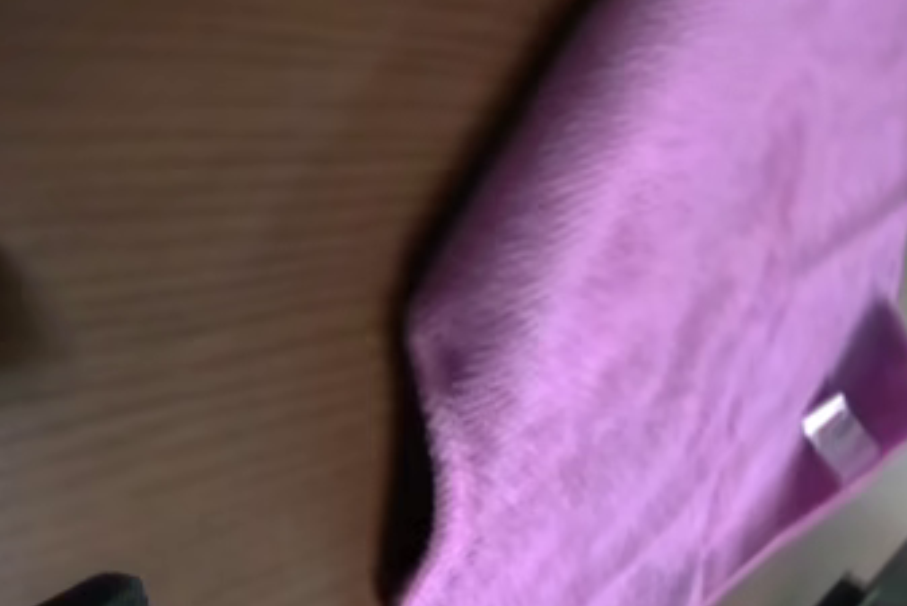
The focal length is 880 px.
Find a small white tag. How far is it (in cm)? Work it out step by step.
Pixel: (846, 445)
Opposite edges: (817, 406), (862, 470)
Apparent size = sqrt((862 - 817)^2 + (470 - 406)^2) = 78 px
Real size ≈ 3.2 cm
Depth = focal length * real size / apparent size = 880 * 3.2 / 78 = 36.1 cm
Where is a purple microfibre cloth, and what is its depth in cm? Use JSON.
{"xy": [655, 297], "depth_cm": 22.4}
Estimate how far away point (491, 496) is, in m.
0.195
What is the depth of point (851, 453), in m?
0.367
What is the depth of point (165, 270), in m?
0.118
